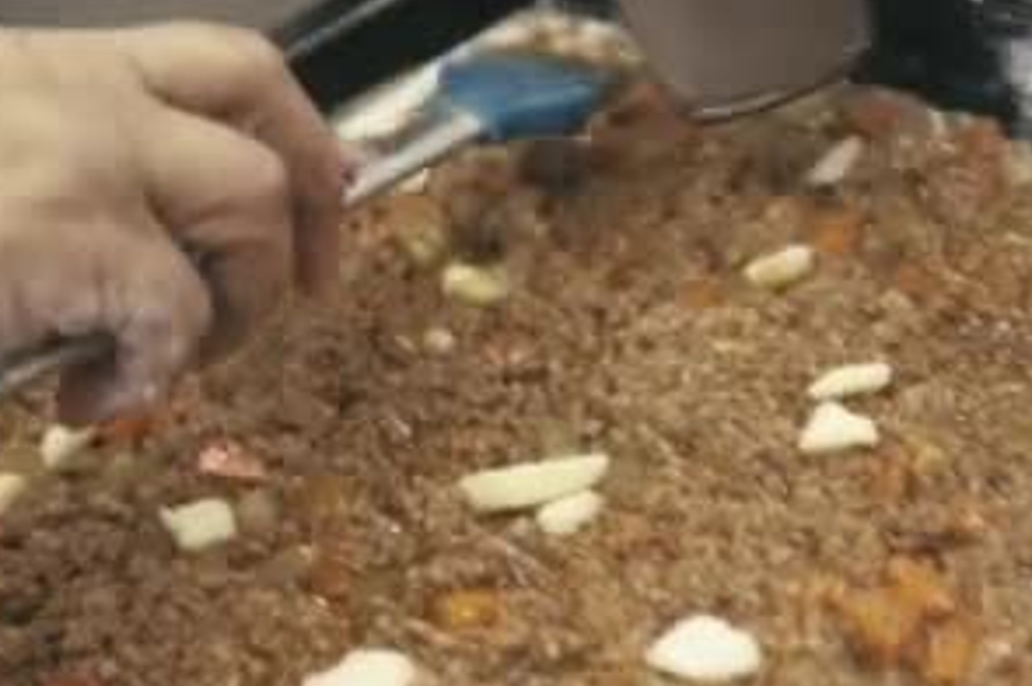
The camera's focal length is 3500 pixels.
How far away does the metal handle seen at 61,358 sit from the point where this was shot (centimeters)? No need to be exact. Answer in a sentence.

Seen from the camera, the metal handle seen at 61,358 lies at a depth of 79 cm.

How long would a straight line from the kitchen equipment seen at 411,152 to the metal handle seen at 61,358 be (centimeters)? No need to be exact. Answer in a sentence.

A string stretched from the kitchen equipment seen at 411,152 to the metal handle seen at 61,358 would measure 20 cm.

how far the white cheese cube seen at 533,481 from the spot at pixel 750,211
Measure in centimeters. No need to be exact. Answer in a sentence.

distance from the white cheese cube seen at 533,481 to the spot at pixel 750,211 is roughly 14 cm

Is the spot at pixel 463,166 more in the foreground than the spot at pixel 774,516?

No

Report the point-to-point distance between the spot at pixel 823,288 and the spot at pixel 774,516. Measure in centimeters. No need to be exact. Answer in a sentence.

The spot at pixel 823,288 and the spot at pixel 774,516 are 10 cm apart.

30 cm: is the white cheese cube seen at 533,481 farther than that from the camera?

Yes

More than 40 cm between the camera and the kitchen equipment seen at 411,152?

Yes

